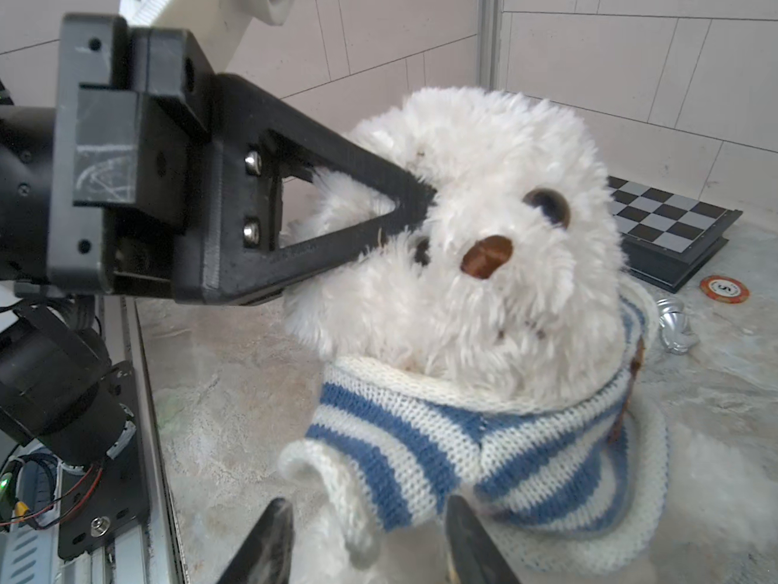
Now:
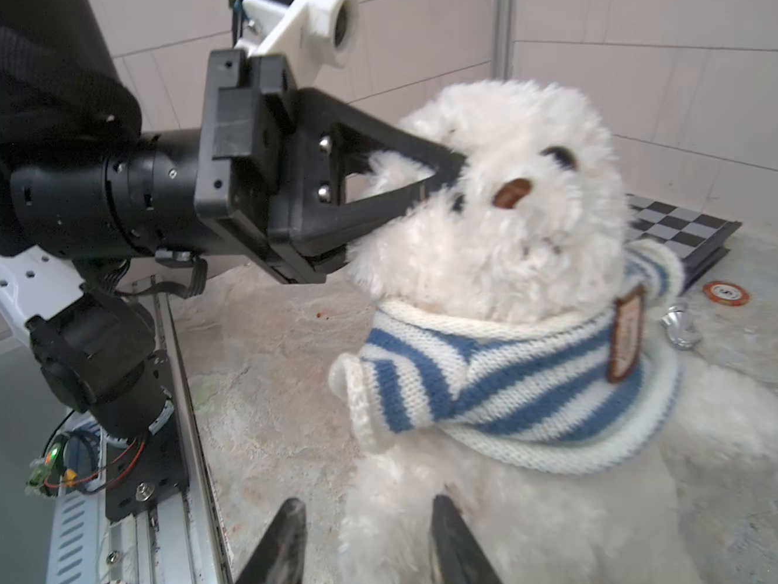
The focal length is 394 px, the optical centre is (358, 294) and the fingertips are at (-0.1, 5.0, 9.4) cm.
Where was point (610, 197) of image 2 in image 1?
[606, 256]
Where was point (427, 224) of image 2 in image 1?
[384, 274]
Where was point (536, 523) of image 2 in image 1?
out of view
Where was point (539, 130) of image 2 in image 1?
[527, 166]
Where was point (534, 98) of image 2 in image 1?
[522, 121]
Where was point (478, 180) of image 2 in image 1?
[447, 229]
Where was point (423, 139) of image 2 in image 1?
[384, 159]
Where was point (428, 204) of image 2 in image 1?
[385, 249]
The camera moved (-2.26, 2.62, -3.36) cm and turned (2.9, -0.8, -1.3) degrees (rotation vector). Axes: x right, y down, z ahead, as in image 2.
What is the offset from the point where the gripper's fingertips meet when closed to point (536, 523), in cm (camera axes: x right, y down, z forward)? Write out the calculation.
Match in image 1: out of view, so can't triangulate
Estimated depth ≈ 14.2 cm
Right of the camera ≈ 6.4 cm
Down from the camera ≈ 7.7 cm
From the fingertips = (right, down, depth) - fingertips = (6.4, 7.7, 14.2) - (-0.1, 5.0, 9.4) = (6.5, 2.7, 4.8) cm
Between the fingers? no
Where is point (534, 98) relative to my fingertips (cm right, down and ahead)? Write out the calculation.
Match in image 1: (522, 121)
Lens distortion: small, but non-square pixels can throw off triangulation
Estimated depth ≈ 16.2 cm
Right of the camera ≈ 7.2 cm
Down from the camera ≈ -7.6 cm
From the fingertips = (right, down, depth) - fingertips = (7.2, -7.6, 16.2) - (-0.1, 5.0, 9.4) = (7.3, -12.6, 6.8) cm
Between the fingers? no
